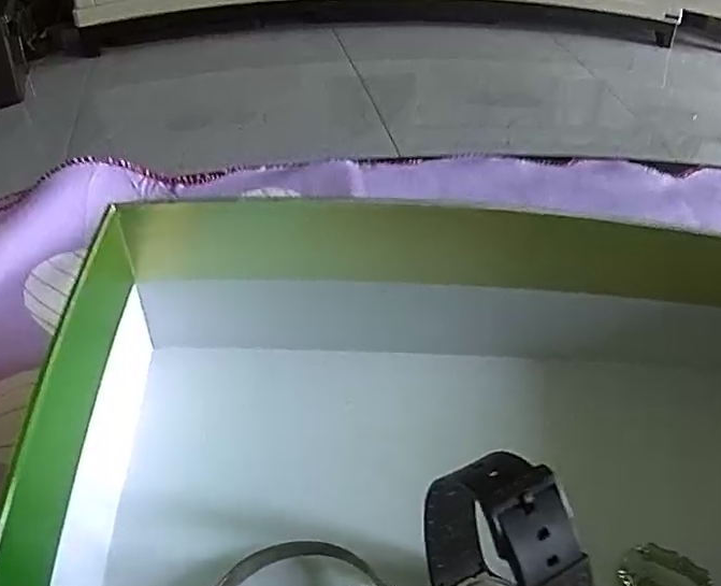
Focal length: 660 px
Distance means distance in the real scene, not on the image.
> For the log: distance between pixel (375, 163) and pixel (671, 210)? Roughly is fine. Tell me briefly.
Close to 0.17 m.
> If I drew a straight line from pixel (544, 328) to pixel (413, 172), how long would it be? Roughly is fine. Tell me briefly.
0.14 m or so.
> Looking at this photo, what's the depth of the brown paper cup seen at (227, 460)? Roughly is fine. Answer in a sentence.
I can't spot any brown paper cup.
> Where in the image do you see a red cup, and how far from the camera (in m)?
There isn't a red cup in this view.
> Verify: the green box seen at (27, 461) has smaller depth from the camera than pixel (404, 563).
Yes.
